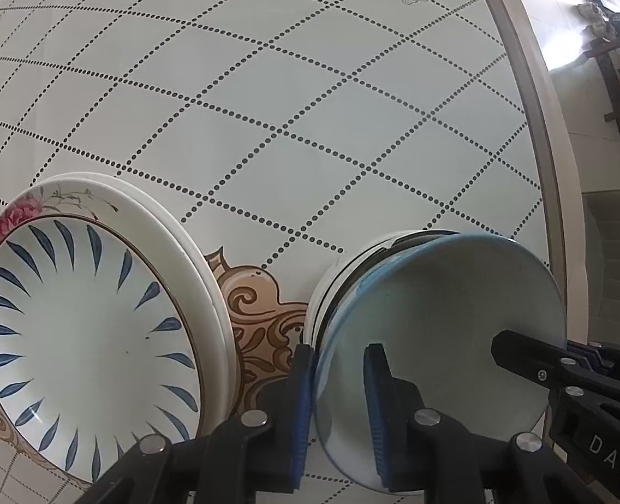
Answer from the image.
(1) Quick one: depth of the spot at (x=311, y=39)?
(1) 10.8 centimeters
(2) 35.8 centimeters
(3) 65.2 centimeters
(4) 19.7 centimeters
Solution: 4
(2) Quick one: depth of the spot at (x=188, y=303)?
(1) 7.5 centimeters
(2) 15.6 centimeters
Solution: 2
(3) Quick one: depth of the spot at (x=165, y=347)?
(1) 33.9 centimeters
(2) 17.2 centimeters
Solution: 2
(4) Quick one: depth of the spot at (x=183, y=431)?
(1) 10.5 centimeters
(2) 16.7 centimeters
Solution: 2
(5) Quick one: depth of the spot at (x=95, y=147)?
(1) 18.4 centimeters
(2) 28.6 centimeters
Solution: 1
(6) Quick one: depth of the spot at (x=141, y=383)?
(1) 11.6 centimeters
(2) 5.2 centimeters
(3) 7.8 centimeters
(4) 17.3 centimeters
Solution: 4
